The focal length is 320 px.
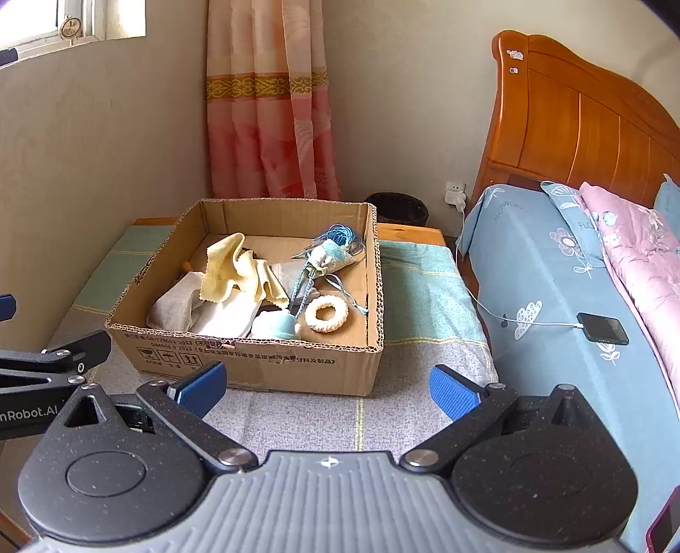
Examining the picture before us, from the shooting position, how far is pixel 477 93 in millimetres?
930

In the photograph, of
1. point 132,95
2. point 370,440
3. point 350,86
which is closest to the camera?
point 370,440

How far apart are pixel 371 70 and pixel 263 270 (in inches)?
39.03

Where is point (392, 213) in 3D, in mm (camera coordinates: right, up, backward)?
(253, 315, -1231)

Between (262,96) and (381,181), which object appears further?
(381,181)

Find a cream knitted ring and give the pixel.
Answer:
(325, 314)

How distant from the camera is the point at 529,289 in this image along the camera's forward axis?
0.69 metres

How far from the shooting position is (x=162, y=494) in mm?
41

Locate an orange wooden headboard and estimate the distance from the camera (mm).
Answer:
[574,128], 793 mm

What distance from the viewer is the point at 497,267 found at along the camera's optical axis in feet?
2.85

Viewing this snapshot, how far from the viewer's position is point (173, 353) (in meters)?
0.25

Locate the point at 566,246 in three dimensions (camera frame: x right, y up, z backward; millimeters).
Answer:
(681, 130, -717)

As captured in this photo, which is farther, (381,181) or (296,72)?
(381,181)

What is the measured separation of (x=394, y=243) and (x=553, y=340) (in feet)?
1.46

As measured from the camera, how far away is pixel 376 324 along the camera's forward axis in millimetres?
256

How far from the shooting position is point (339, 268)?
387 millimetres

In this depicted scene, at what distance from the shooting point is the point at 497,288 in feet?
2.79

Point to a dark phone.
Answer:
[602,329]

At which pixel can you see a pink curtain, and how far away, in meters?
(267, 128), 0.737 meters

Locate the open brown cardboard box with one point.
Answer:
[256, 366]

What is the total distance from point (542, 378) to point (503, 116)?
2.737 ft

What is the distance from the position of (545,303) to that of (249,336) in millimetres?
658

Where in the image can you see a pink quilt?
(637,255)
